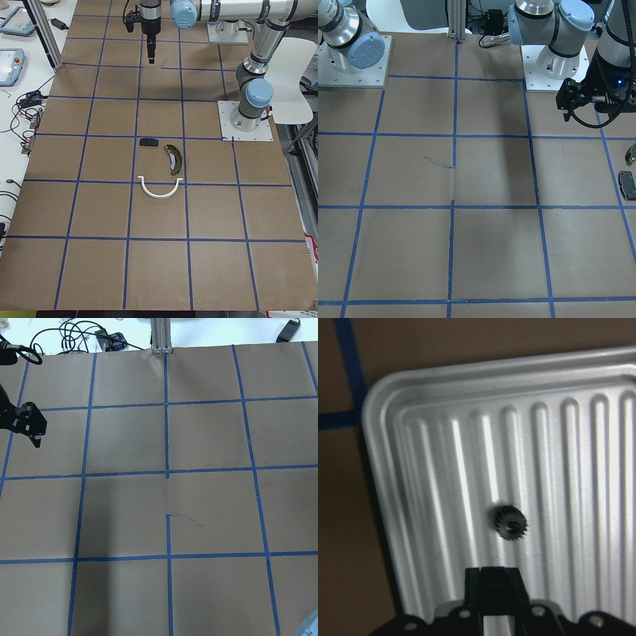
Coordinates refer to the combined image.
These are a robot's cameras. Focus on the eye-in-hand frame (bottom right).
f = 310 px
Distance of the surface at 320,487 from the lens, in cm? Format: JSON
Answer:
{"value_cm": 20.0}
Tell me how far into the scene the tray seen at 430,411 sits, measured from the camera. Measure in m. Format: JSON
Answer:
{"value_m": 0.194}
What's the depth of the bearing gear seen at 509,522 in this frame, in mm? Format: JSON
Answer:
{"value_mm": 207}
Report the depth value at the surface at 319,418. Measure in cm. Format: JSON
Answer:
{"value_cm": 19.0}
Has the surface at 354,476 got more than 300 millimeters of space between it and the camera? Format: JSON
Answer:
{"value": false}
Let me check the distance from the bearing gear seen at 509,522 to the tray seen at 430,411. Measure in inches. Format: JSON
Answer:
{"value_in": 3.5}
